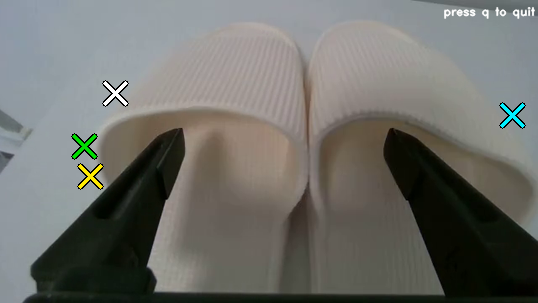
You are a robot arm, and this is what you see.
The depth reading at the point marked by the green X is 192 mm.
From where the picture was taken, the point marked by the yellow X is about 179 mm away.
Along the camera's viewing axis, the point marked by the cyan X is 190 mm out.
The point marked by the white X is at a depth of 218 mm.
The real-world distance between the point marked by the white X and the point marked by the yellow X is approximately 73 mm.
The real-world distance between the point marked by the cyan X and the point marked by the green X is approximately 300 mm.
